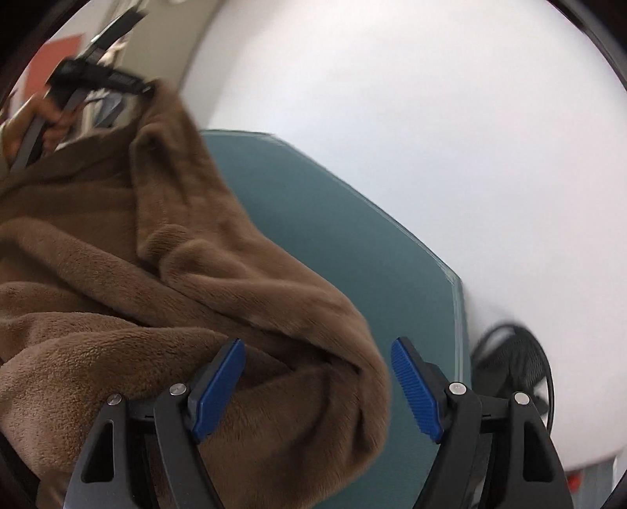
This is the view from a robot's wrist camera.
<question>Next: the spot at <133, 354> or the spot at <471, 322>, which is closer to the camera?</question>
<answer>The spot at <133, 354></answer>
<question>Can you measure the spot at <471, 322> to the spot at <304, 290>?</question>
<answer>75.8 centimetres</answer>
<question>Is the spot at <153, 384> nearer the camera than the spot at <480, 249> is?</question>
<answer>Yes</answer>
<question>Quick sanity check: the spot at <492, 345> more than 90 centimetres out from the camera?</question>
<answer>No</answer>
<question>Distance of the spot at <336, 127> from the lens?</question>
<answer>63.6 centimetres</answer>
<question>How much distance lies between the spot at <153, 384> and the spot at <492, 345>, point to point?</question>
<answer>87.8 centimetres</answer>
